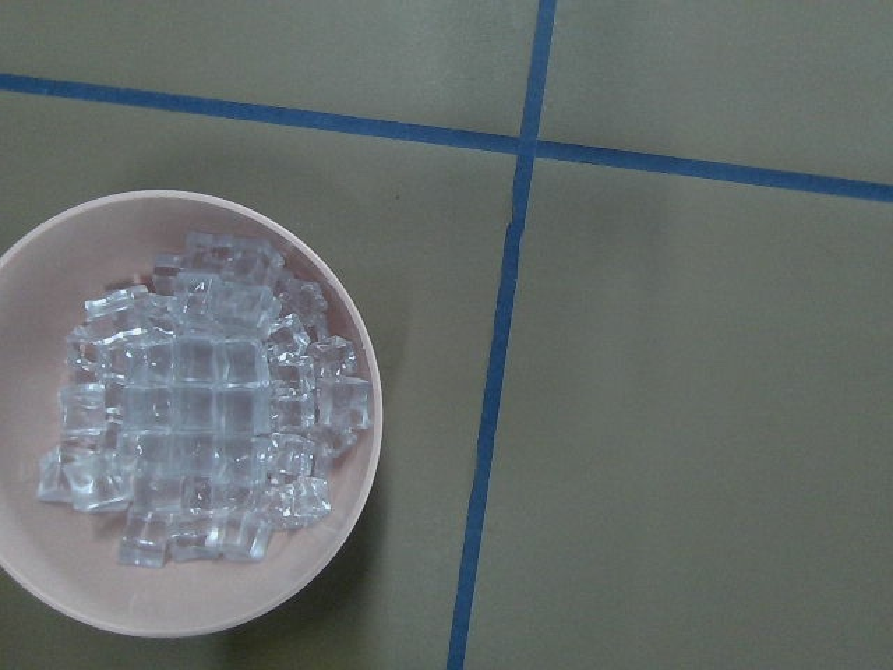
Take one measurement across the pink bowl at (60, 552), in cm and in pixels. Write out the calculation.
True span ≈ 19.8 cm
Edge pixels: (191, 193), (191, 634)
Span in pixels = 634 - 193 = 441 px
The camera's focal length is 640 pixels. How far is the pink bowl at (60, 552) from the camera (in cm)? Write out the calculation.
Depth = focal length × true span / span in pixels = 640 × 19.8 / 441 = 28.7 cm
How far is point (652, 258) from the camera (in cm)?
37.8
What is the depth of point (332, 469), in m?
0.34
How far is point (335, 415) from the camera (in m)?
0.33
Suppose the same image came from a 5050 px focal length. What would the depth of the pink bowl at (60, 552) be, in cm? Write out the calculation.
Depth = focal length × true span / span in pixels = 5050 × 19.8 / 441 = 226.7 cm
